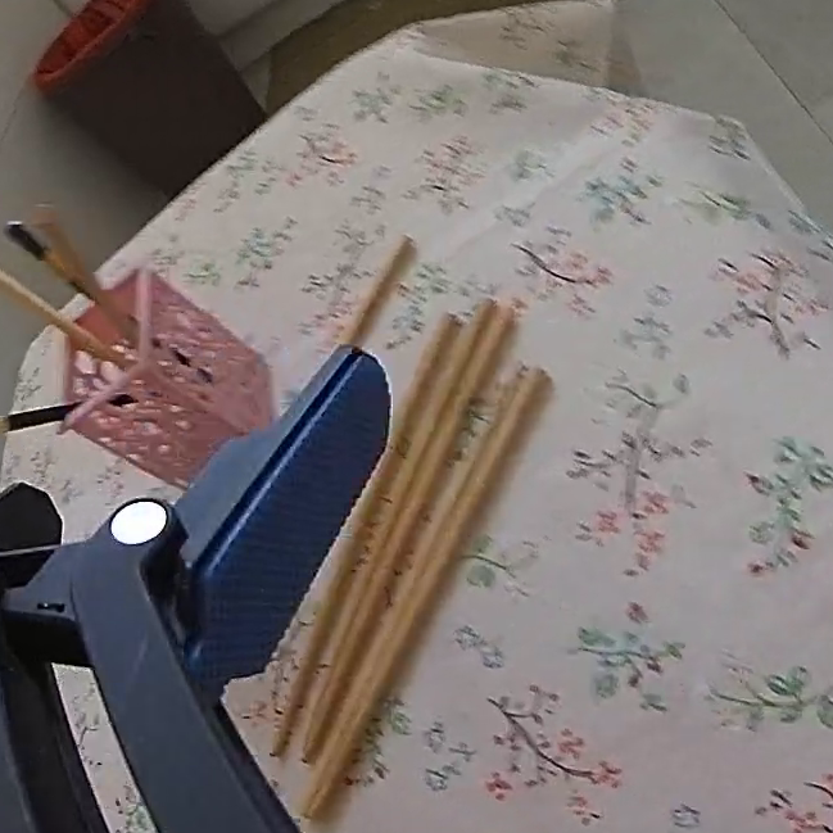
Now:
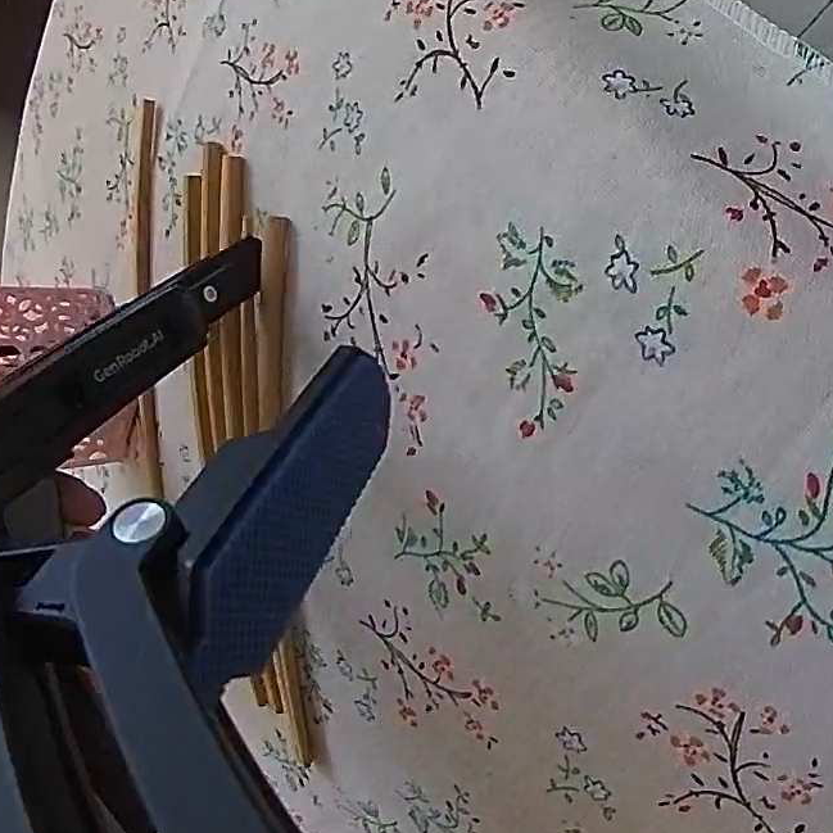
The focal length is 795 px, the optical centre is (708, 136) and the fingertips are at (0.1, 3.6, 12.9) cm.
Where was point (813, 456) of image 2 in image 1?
out of view
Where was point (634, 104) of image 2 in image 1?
out of view
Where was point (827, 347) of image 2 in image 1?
out of view
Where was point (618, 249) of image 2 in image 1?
out of view
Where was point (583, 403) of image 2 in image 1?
[810, 557]
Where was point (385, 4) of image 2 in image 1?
[713, 268]
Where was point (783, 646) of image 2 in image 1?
out of view
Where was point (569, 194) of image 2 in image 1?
out of view
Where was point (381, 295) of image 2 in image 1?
[648, 458]
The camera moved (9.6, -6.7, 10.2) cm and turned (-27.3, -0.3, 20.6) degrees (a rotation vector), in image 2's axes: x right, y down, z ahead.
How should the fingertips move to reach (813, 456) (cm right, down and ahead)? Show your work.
Same point in image 1: out of view, so can't triangulate
Depth by eye ≈ 15.7 cm
Right of the camera ≈ 2.2 cm
Down from the camera ≈ 6.8 cm
From the fingertips = (right, down, depth) − fingertips = (2.2, 6.8, 15.7) − (0.1, 3.6, 12.9) = (2.1, 3.2, 2.8) cm
Would closing now pinch that exact spot? no
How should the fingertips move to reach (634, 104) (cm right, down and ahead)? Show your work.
Same point in image 1: out of view, so can't triangulate
Depth by eye ≈ 19.3 cm
Right of the camera = (x − centre x) × depth ÷ focal length = (634 − 708) × 19.3 ÷ 795 = -1.8 cm
Down from the camera = (y − centre y) × depth ÷ focal length = (104 − 136) × 19.3 ÷ 795 = -0.8 cm
From the fingertips = (right, down, depth) − fingertips = (-1.8, -0.8, 19.3) − (0.1, 3.6, 12.9) = (-1.9, -4.4, 6.4) cm
Would closing now pinch that exact spot? no
